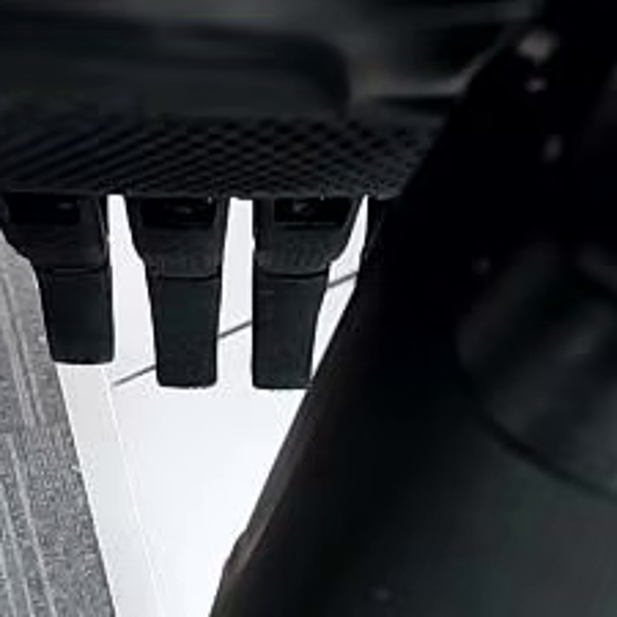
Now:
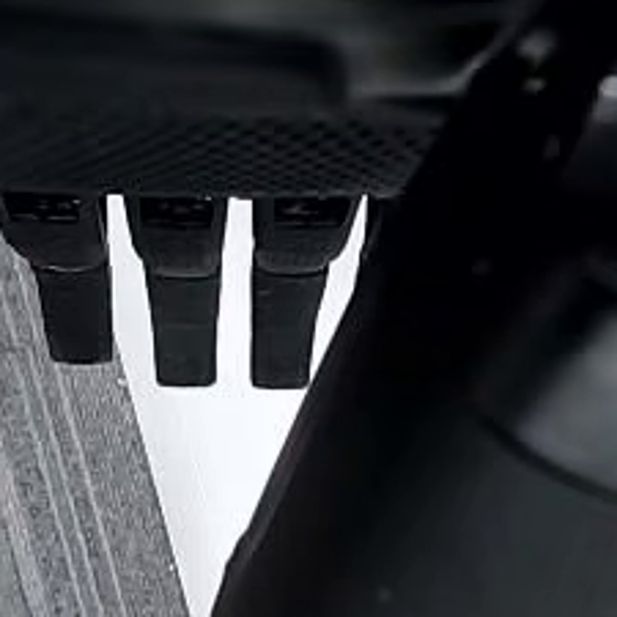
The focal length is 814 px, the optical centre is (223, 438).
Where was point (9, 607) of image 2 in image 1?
out of view
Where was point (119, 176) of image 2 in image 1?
on the gripper
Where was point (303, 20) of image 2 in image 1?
on the gripper
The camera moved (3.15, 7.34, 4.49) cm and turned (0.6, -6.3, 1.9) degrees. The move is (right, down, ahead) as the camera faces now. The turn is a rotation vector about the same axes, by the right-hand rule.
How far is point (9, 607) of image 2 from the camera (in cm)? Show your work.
Same point in image 1: out of view, so can't triangulate
Depth by eye ≈ 55.4 cm
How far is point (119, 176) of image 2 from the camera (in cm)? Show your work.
Same point in image 1: it moves with the camera, so can't triangulate
Depth by eye ≈ 8.2 cm
